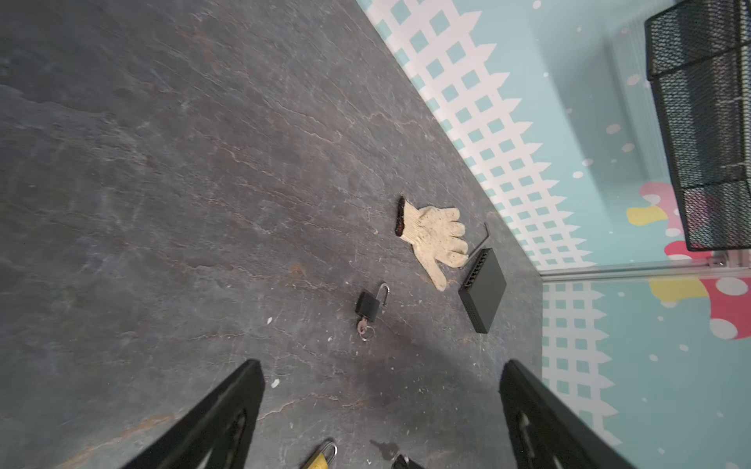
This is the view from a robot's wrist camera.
Which is closer to your fingertips, the padlock located at (x=369, y=303) or the beige work glove?
The padlock.
